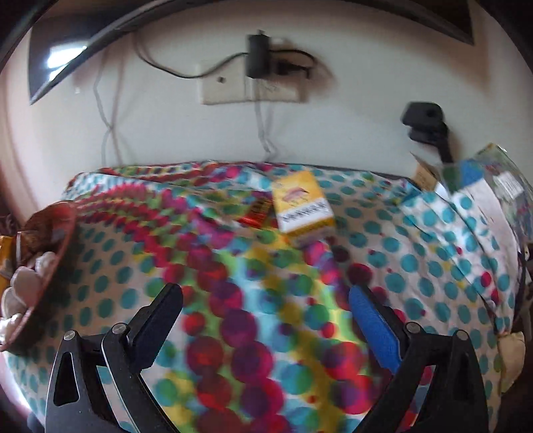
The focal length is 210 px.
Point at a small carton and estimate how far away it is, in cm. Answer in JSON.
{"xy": [304, 214], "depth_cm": 19.6}
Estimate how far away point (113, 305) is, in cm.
15.5
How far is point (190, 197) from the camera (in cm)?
26.5
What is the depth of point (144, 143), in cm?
36.7
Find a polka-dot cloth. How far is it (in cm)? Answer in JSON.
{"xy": [265, 349], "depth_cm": 13.5}
